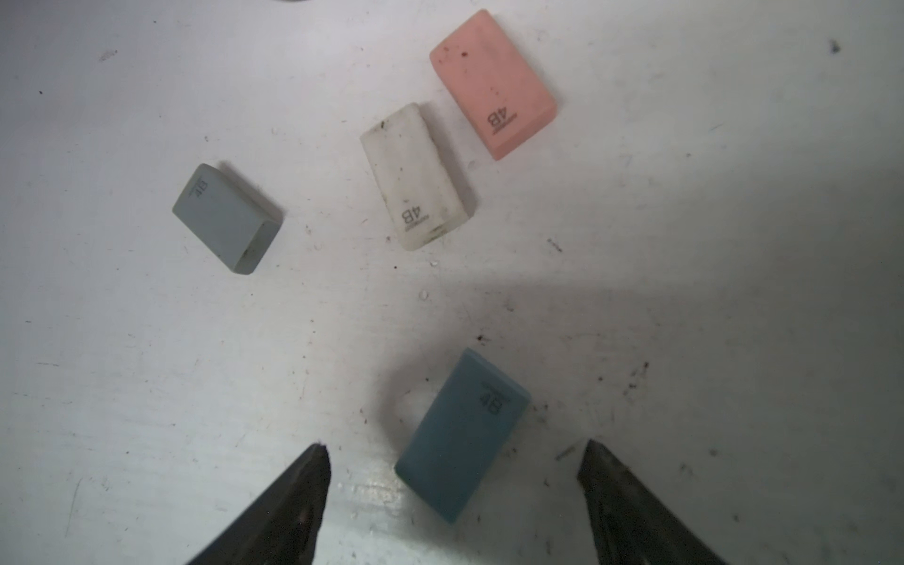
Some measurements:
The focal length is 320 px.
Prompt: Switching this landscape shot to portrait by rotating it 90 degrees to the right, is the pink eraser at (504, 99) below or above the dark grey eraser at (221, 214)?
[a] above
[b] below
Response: b

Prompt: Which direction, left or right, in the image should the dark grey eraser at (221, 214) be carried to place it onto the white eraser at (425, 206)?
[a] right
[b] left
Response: a

